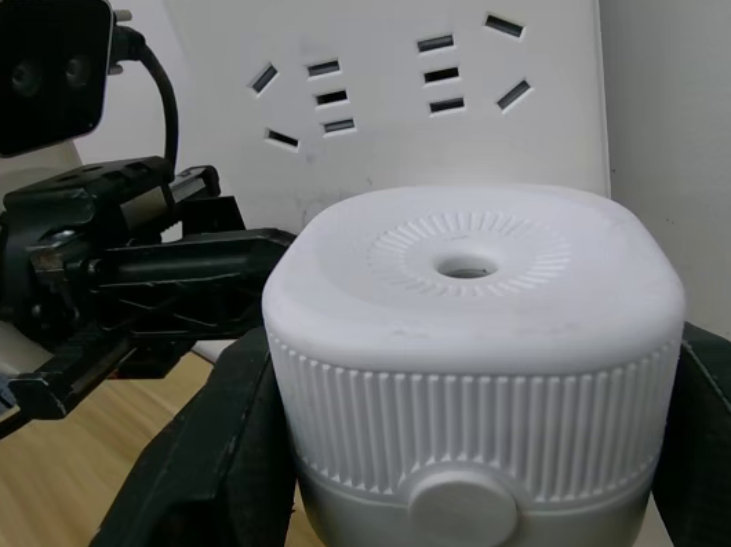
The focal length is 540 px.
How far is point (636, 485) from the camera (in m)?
0.069
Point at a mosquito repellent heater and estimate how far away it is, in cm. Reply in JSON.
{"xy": [472, 358], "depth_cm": 5.8}
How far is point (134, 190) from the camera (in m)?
0.147
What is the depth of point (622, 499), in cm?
6.8
